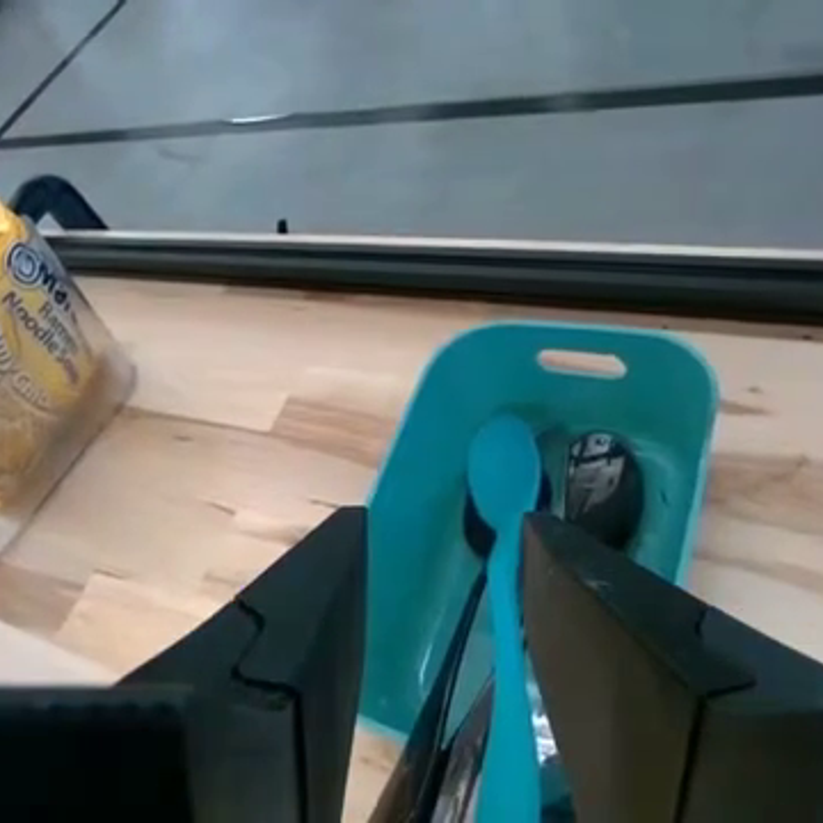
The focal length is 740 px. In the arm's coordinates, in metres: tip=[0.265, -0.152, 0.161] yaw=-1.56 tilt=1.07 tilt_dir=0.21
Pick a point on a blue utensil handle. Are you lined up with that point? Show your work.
Blue utensil handle: pixel (510, 766)
Where the gripper would land if lowered straight down: (602, 793)
Offset right in the picture ≈ -0.015 m
Offset up in the picture ≈ -0.007 m, ignoring height (the point only appears above the landing spot because of the viewpoint)
Picture right, in the arm's axes = (cos(yaw), sin(yaw)) = (cos(-1.56), sin(-1.56)) = (0.011, -1.000)
Picture up, in the arm's axes = (-sin(yaw), cos(yaw)) = (1.000, 0.011)
Move = offset right × picture right + offset up × picture up = -0.015 × (0.011, -1.000) + (-0.007) × (1.000, 0.011) = (-0.007, 0.015) m
Target = tip + move = (0.265, -0.152) + (-0.007, 0.015) = (0.258, -0.137) m
Distance to move = √((-0.007)² + 0.015²) = 0.017 m
Lined up (within 0.02 m)? 0.017 < 0.02, so yes
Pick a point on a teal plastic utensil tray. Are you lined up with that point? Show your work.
Teal plastic utensil tray: pixel (588, 378)
Where the gripper would land if lowered straight down: (602, 793)
Offset right in the picture ≈ 0.024 m
Offset up in the picture ≈ 0.139 m
Picture right, in the arm's axes = (cos(yaw), sin(yaw)) = (cos(-1.56), sin(-1.56)) = (0.011, -1.000)
Picture up, in the arm's axes = (-sin(yaw), cos(yaw)) = (1.000, 0.011)
Move = offset right × picture right + offset up × picture up = 0.024 × (0.011, -1.000) + 0.139 × (1.000, 0.011) = (0.139, -0.022) m
Target = tip + move = (0.265, -0.152) + (0.139, -0.022) = (0.404, -0.174) m
Distance to move = √(0.139² + (-0.022)²) = 0.141 m
Lined up (within 0.02 m)? 0.141 ≥ 0.02, so no
